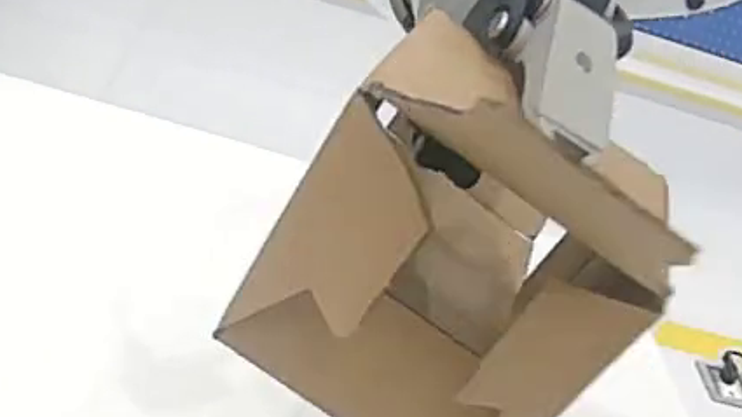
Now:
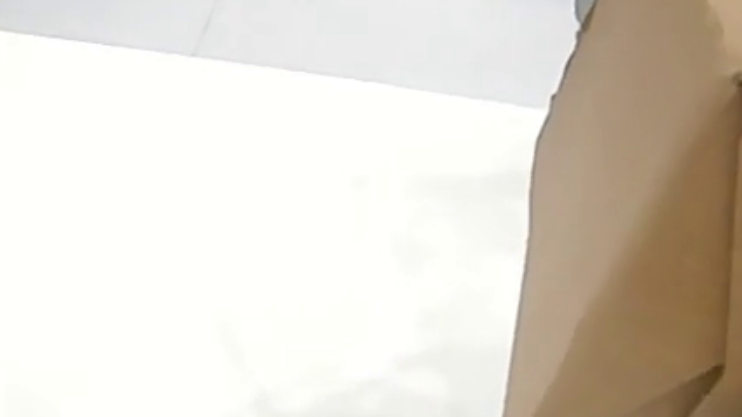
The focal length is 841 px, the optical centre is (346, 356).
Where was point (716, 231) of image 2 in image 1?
moved
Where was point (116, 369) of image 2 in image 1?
[9, 378]
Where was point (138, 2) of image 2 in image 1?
[29, 70]
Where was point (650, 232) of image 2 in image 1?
moved
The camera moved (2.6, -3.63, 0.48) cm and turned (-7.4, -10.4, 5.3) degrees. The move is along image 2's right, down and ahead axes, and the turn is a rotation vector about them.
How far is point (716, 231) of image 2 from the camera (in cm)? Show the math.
Same point in image 1: it moved, so can't triangulate
Depth by eye ≈ 10.4 cm
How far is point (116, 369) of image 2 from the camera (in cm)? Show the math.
Same point in image 1: (9, 378)
Lens distortion: small
Without the rotation = (9, 378) rotated by (7.4, 10.4, -5.3) degrees = (174, 293)
Parallax in y = 293 − 369 = -76 px
Pixels from centre = 293 − 356 = -63 px
Depth = (focal length × move down − pixels from centre × move ahead) ÷ parallax = (841 × (-3.63) − (-63) × 0.48) ÷ (-76) = (-3052.83 − (-30.24)) ÷ (-76) = -3022.59 ÷ (-76) = 39.8 cm
